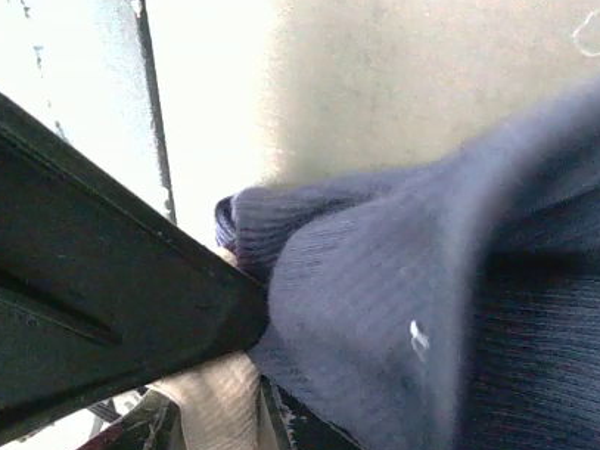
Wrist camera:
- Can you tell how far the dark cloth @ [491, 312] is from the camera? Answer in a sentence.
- The camera is separated from the dark cloth by 86 mm.
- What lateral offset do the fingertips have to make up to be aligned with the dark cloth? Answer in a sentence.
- The lateral offset of the dark cloth from the gripper fingertips is 41 mm to the right.
